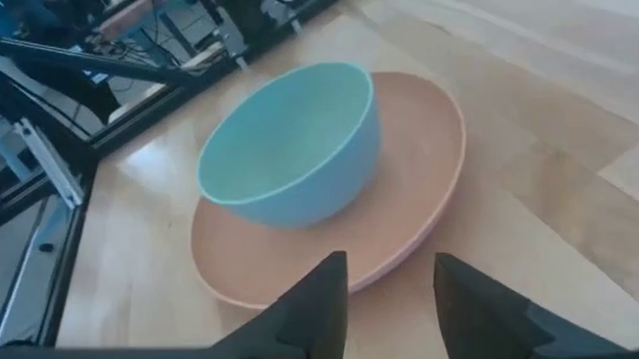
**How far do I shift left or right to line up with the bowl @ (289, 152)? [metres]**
left 0.08 m

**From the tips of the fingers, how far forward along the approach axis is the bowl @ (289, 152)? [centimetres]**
approximately 25 cm

